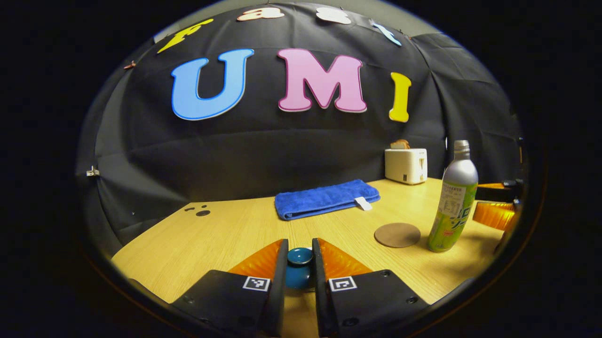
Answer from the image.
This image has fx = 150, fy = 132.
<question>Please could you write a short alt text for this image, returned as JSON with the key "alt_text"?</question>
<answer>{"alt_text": "Wide-angle view of a gripper at a wooden table with a blue towel, a toaster and a bottle, with colourful letters on black fabric behind."}</answer>
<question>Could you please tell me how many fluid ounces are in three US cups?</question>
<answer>There are 24 US fluid ounces in three US cups.</answer>
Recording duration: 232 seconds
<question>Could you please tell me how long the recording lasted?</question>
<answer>The recording lasted 232 seconds.</answer>
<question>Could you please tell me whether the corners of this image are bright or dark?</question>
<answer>The corners are dark, nearly black, around the rounded wide-angle view.</answer>
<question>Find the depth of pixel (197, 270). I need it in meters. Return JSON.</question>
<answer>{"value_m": 0.148}</answer>
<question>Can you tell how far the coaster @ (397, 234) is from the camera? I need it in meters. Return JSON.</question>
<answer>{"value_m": 0.211}</answer>
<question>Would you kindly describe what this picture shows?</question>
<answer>A gripper's two black and orange fingers are over a light wooden table with a folded blue towel, a toaster, a bottle and a round mat, in front of black fabric decorated with colourful letters.</answer>
